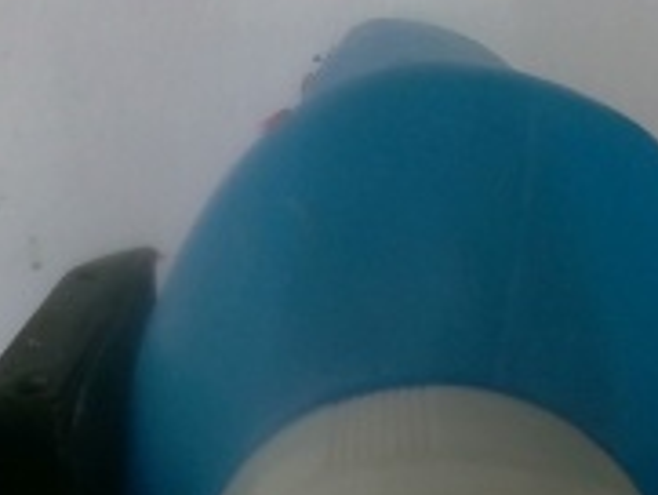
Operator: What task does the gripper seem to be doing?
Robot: It seems to be reaching for or handling a blue bottle-like container.
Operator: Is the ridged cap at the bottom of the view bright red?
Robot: No, it is whitish or grey.
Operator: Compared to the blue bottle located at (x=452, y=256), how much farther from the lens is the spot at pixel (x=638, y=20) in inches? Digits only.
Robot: 5.3
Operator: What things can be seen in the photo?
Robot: A blue bottle-like container with a whitish cap, a dark gripper finger, a pale surface
